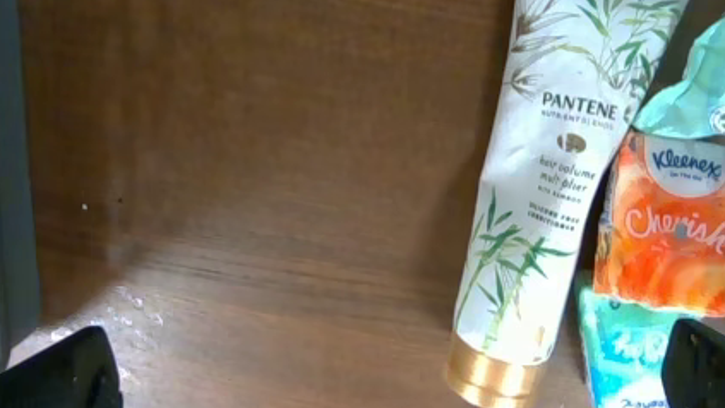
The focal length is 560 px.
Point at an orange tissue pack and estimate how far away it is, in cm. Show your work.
Position in the image: (676, 184)
Endpoints: (657, 306), (684, 140)
Span in the image = √((684 − 657)² + (306 − 140)²) = 168 px
Real span ≈ 7.2 cm
Distance from the camera = focal length × real span / span in the image = 560 × 7.2 / 168 = 24.0 cm
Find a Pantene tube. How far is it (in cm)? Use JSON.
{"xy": [600, 2], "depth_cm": 23.4}
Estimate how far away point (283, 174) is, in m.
0.29
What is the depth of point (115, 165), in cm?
30.6
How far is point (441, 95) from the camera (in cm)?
27.4
